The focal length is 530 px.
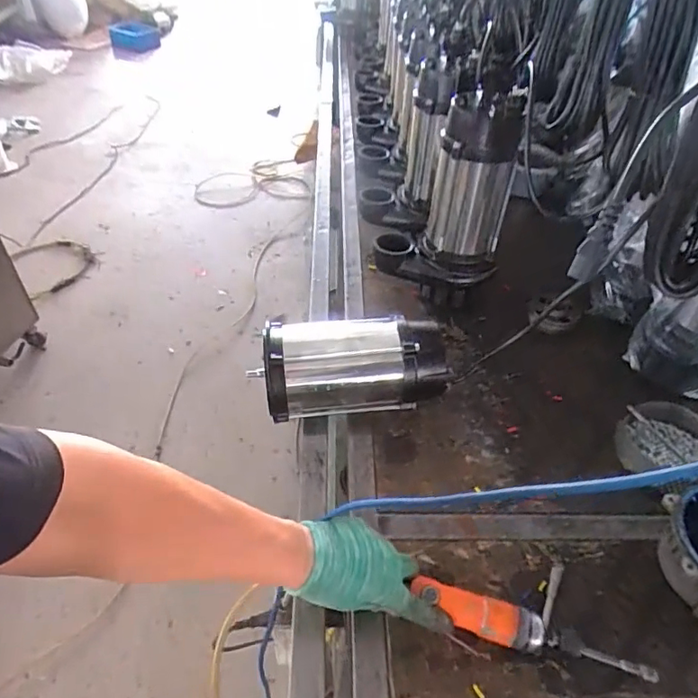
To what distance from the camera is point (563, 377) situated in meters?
0.888

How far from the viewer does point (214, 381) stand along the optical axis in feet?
6.593

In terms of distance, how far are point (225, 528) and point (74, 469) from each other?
0.474 feet

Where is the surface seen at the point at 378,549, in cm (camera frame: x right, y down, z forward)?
(3.1, 21.1, 54.5)

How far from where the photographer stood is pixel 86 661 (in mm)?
1256

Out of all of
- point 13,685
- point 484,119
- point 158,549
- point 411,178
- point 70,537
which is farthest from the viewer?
point 13,685

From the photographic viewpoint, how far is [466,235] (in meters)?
0.915

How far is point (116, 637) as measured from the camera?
1280 mm

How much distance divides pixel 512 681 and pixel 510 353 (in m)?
0.503

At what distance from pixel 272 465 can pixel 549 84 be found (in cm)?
126.9

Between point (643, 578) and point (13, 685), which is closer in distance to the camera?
point (643, 578)

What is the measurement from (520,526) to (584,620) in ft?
0.395

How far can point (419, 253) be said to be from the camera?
0.951 metres

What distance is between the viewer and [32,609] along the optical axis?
1.274 metres

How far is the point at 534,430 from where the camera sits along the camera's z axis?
841 millimetres

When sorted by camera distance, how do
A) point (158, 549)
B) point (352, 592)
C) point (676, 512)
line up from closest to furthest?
point (158, 549) → point (352, 592) → point (676, 512)

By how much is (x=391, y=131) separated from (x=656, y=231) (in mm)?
954

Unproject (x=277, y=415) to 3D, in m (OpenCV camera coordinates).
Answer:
(-0.102, 0.096, 0.750)

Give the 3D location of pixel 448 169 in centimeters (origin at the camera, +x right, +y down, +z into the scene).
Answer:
(15.7, -28.3, 84.4)

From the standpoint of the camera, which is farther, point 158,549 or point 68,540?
point 158,549

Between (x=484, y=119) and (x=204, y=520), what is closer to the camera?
(x=204, y=520)

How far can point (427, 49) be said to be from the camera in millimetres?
1084

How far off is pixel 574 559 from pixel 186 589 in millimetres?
1020
